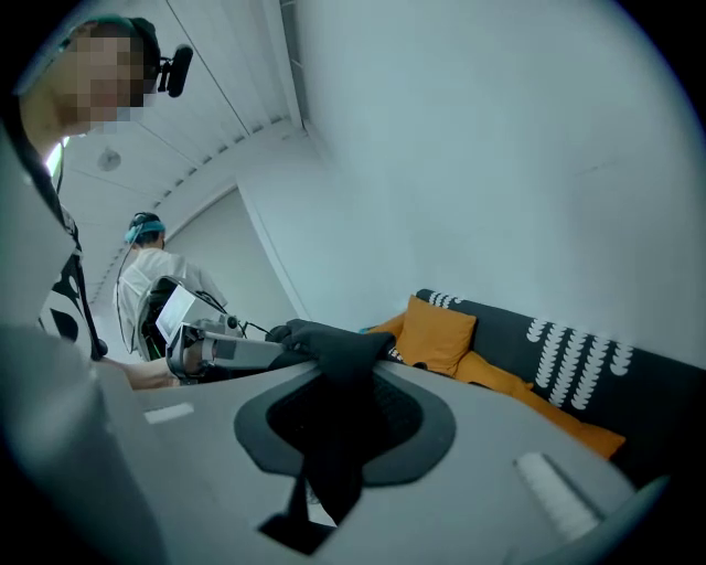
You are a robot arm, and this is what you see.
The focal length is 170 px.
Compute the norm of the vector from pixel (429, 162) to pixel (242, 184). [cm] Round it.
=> I get 205cm.
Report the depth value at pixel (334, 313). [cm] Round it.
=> Close to 187cm.
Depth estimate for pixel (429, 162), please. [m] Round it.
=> I'd estimate 0.54m.
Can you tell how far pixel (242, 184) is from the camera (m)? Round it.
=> Its depth is about 1.62m.
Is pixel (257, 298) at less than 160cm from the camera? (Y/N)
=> N
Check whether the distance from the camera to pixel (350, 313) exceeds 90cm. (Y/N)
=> Y
